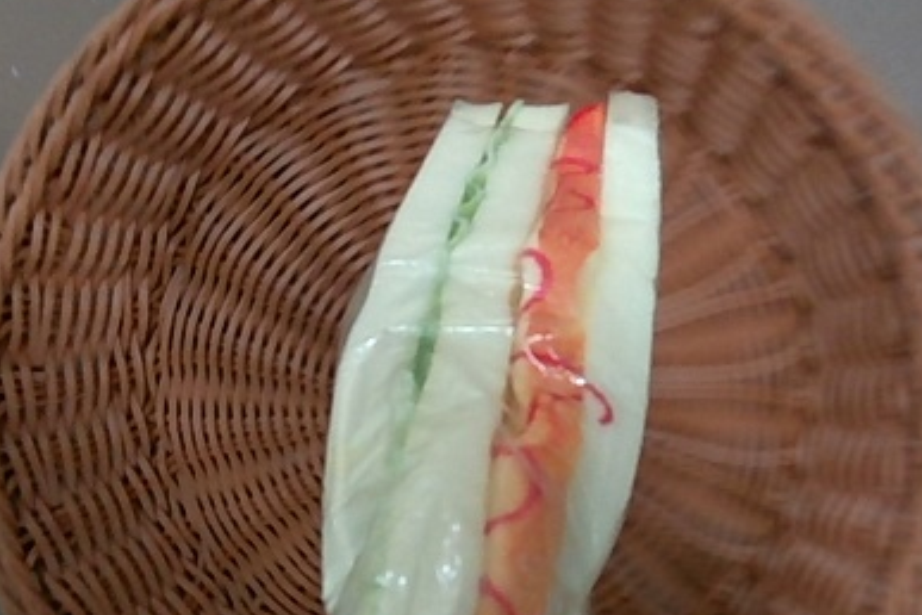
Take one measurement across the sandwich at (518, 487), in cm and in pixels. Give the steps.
Real size ≈ 4.6 cm
Edges: (328, 468), (626, 498)
Size in the image = sqrt((626 - 328)^2 + (498 - 468)^2) = 300 px
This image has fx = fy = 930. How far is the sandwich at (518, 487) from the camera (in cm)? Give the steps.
Distance = focal length * real size / size in the image = 930 * 4.6 / 300 = 14.3 cm
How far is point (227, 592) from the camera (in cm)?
30.7
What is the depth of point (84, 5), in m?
0.32
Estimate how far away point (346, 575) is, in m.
0.13
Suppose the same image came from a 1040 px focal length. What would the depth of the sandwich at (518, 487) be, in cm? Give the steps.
Distance = focal length * real size / size in the image = 1040 * 4.6 / 300 = 15.9 cm
